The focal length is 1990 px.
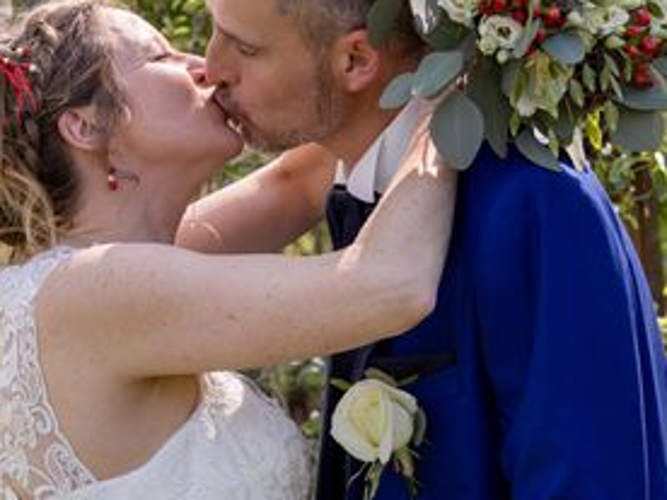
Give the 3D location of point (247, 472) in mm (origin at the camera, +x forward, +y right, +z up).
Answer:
(2455, -106, -275)

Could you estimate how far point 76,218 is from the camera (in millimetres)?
2538

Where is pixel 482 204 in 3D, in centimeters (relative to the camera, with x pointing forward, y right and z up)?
(222, 17, 5)

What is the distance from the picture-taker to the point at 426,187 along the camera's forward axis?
87.3 inches

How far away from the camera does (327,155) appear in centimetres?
291

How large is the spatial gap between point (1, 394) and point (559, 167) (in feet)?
2.44

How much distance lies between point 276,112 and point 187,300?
32 centimetres

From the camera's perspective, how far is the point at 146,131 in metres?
2.51

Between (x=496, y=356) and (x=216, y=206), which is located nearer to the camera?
(x=496, y=356)

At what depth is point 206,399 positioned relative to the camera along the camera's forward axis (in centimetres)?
252

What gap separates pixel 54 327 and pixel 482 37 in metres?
0.62

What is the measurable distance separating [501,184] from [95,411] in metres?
0.57

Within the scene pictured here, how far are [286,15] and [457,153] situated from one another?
35 centimetres

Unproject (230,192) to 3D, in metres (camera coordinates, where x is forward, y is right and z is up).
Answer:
(2.91, -0.15, 0.08)

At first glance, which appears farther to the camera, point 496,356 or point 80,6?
point 80,6

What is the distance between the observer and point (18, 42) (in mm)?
2564

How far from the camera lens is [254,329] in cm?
219

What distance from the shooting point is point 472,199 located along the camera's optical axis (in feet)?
7.34

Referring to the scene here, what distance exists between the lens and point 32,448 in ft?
7.91

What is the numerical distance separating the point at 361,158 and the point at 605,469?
572 mm

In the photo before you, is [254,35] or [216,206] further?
[216,206]
